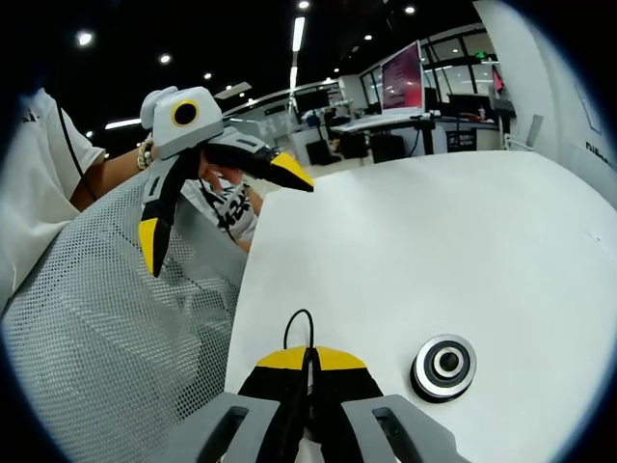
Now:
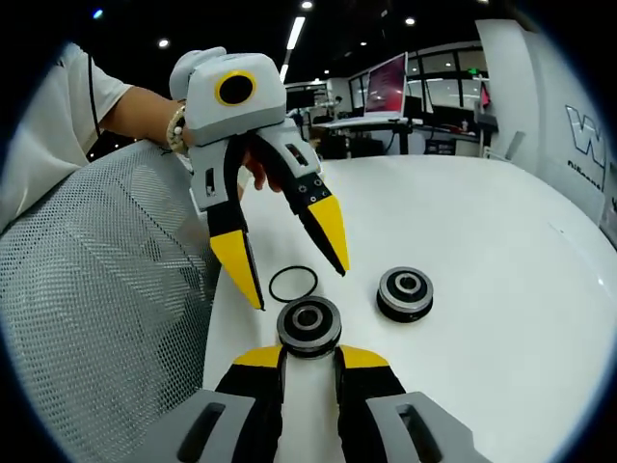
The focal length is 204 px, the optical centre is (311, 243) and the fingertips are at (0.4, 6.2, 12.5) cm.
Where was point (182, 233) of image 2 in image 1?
[191, 276]
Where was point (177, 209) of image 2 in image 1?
[185, 253]
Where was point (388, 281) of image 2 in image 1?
[427, 358]
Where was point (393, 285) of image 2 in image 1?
[432, 366]
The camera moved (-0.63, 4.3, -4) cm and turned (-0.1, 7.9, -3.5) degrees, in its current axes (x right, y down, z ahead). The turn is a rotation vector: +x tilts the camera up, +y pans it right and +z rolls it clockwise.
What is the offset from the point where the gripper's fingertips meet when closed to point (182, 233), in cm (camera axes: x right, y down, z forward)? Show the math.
In image 1: (191, 276)
Lens distortion: too large to triangulate
Depth ≈ 19.5 cm
Right of the camera ≈ -14.4 cm
Down from the camera ≈ -1.0 cm
From the fingertips = (right, down, depth) - fingertips = (-14.4, -1.0, 19.5) - (0.4, 6.2, 12.5) = (-14.8, -7.2, 7.0) cm
Would closing now pinch that exact spot? no
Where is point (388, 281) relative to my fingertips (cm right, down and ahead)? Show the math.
In image 1: (427, 358)
Lens distortion: too large to triangulate
Depth ≈ 13.9 cm
Right of the camera ≈ 5.6 cm
Down from the camera ≈ 2.8 cm
From the fingertips = (right, down, depth) - fingertips = (5.6, 2.8, 13.9) - (0.4, 6.2, 12.5) = (5.2, -3.4, 1.4) cm
Would closing now pinch that exact spot? no
